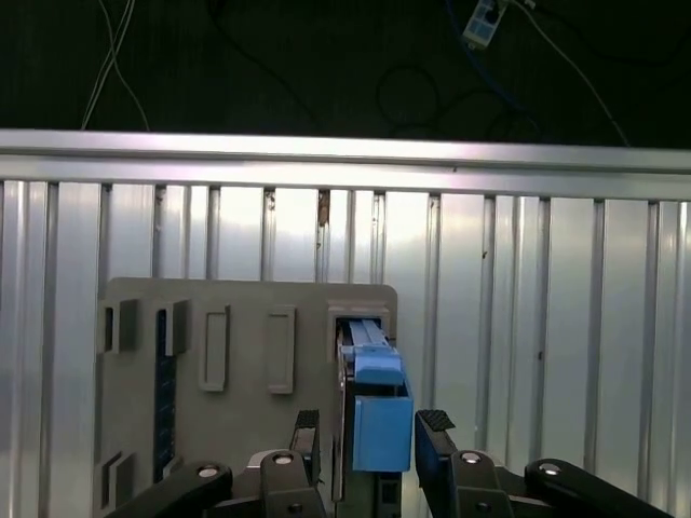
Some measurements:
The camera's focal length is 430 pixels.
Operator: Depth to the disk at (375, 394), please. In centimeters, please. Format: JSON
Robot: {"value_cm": 15.4}
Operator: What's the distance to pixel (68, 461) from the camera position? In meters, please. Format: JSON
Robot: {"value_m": 0.312}
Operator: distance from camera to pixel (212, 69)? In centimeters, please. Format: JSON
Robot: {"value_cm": 114.5}
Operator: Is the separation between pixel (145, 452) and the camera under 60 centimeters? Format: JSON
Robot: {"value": true}
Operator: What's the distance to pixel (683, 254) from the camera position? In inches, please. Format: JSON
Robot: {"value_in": 12.2}
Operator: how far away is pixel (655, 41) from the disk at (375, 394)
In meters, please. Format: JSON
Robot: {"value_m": 1.431}
